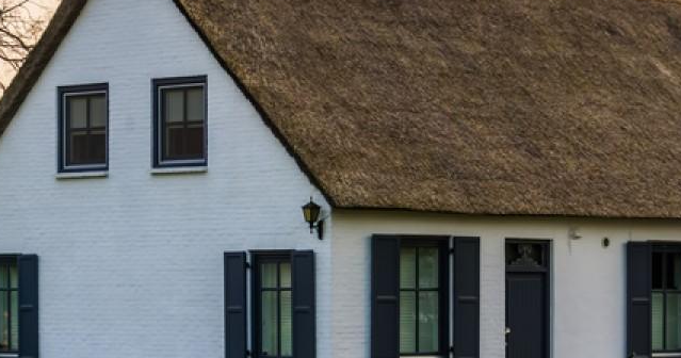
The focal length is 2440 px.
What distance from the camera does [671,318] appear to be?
107ft

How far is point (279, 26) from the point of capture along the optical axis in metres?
30.8

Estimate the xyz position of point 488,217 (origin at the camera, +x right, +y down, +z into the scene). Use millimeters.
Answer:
(1804, 473, 29778)

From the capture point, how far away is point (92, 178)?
103ft

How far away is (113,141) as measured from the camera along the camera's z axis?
31256mm

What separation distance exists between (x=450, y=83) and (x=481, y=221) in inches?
103

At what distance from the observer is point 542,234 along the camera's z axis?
99.9ft

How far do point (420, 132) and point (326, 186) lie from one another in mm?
2447

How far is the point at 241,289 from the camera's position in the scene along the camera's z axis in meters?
29.3

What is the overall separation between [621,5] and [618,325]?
21.7 ft

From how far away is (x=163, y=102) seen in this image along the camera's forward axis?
30.7 meters

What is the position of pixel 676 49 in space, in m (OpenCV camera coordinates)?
(4.93, -1.90, 35.89)

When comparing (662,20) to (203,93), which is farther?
(662,20)

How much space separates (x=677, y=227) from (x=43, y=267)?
833cm

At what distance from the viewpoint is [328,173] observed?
93.1 feet

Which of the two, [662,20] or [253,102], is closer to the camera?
[253,102]

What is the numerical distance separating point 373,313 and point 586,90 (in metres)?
6.21

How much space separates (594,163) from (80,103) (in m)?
6.72

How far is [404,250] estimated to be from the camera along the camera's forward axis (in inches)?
1150

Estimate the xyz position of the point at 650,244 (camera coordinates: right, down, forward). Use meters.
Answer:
(4.02, 0.85, 31.74)
